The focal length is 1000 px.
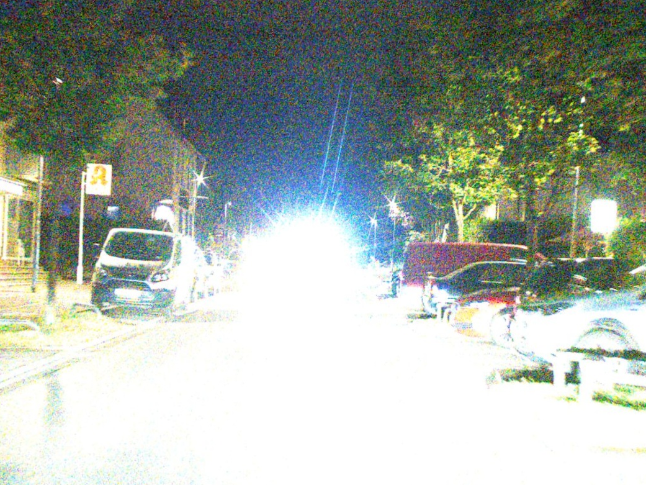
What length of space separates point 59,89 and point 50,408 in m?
8.87

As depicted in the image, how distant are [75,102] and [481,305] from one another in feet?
26.1

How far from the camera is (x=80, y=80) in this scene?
57.0 feet

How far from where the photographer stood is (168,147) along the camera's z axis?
5600 centimetres

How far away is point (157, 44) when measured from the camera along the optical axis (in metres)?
16.6

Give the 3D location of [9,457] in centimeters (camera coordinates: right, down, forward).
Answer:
(-230, 150, 739)

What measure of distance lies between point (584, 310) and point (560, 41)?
7.61 metres

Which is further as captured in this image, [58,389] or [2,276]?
[2,276]

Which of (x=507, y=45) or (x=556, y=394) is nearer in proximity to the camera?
(x=556, y=394)

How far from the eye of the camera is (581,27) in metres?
17.8

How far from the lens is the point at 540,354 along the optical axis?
38.8 feet

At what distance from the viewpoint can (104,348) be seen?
15614 millimetres

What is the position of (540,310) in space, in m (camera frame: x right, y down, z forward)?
(2.62, 0.78, 11.99)

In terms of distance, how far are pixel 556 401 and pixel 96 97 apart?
35.5 ft

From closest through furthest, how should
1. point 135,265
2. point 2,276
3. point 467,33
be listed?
point 467,33
point 135,265
point 2,276

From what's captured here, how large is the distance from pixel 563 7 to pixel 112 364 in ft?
24.1

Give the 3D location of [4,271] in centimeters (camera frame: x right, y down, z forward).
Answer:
(-1043, 92, 3317)

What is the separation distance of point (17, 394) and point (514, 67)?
12.8m

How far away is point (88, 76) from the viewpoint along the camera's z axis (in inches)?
663

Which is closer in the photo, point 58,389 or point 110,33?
point 58,389

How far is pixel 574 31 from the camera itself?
17.8m

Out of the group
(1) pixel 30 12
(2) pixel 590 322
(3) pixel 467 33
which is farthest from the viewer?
(3) pixel 467 33

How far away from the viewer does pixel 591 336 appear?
11.6 m
